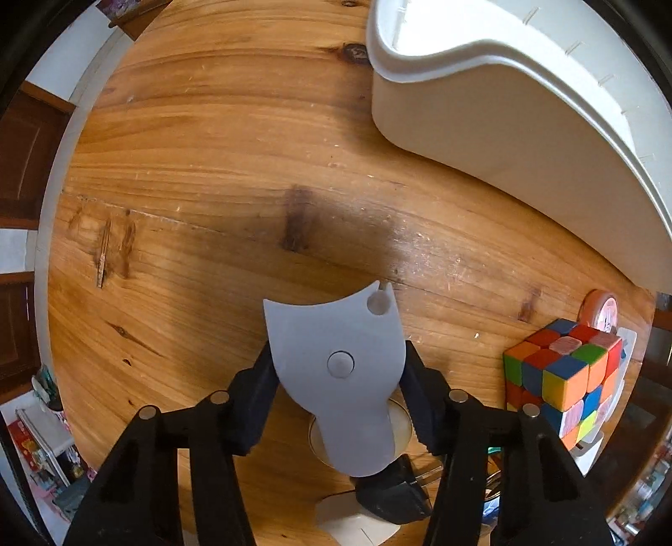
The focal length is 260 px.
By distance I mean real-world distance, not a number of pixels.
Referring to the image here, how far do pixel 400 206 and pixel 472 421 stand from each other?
8.8 centimetres

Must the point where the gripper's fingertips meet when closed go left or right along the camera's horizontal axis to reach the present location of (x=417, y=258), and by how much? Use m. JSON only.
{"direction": "right", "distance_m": 0.035}

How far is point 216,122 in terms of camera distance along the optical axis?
10.3 centimetres

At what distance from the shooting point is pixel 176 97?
0.10 meters

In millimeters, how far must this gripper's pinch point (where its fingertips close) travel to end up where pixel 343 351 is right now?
41

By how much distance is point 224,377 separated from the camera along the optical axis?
113mm

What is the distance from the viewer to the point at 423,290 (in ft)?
0.36

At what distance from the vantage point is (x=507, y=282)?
0.11 meters

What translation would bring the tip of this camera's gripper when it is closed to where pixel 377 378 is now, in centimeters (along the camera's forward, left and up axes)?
(-4.1, -1.5, -0.1)

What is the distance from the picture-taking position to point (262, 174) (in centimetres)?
10.5

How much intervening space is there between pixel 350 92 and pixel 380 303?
0.10 metres

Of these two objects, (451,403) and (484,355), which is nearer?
(451,403)

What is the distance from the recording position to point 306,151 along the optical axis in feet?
0.34

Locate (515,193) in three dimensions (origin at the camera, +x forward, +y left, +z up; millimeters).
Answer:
(91, -80, 39)

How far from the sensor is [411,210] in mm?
106

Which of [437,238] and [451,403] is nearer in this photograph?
[451,403]

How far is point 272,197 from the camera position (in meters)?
0.11

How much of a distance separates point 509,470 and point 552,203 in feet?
0.34

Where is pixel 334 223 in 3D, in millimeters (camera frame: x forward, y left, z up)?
(107, 1, 24)

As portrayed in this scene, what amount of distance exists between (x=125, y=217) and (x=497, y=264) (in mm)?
199

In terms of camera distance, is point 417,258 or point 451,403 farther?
point 417,258

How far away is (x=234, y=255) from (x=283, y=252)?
0.075ft

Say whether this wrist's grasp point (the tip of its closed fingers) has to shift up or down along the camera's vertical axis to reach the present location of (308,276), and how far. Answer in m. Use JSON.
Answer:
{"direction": "up", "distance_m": 0.036}

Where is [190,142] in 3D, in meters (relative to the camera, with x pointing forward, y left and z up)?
(0.104, 0.076, 0.072)

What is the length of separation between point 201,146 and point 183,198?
28 mm
